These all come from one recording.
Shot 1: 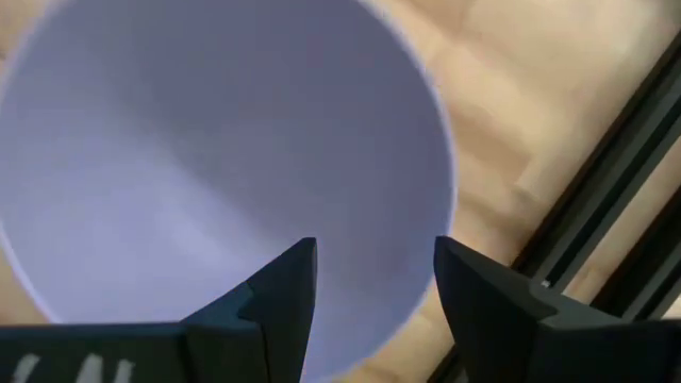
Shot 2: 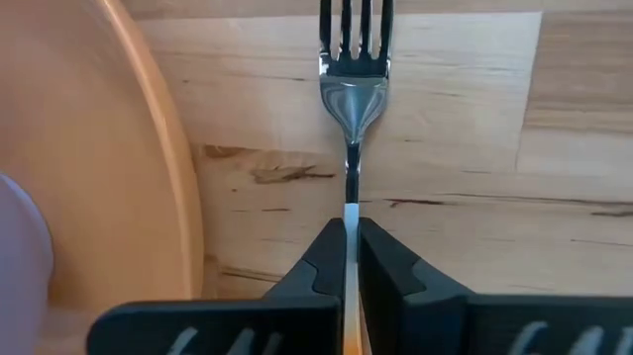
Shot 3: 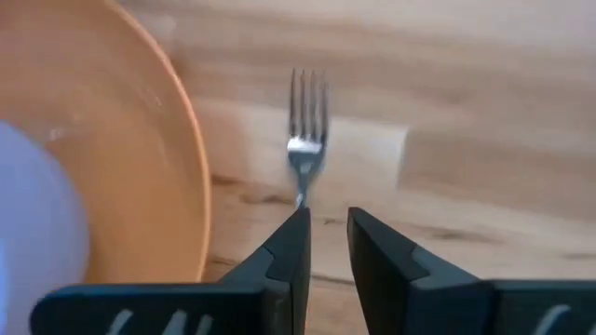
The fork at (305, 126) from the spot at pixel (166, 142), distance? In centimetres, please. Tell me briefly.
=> The distance is about 8.3 centimeters.
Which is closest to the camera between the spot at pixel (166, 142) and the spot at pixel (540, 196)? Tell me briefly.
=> That's the spot at pixel (540, 196).
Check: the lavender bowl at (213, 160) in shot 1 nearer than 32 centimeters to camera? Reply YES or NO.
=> YES
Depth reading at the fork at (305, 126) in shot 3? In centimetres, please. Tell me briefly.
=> It's 17.2 centimeters away.
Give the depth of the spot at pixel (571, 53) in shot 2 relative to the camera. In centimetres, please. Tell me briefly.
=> 8.4 centimeters from the camera.
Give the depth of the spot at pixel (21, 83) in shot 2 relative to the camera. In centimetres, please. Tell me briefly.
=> Looks like 13.5 centimeters.
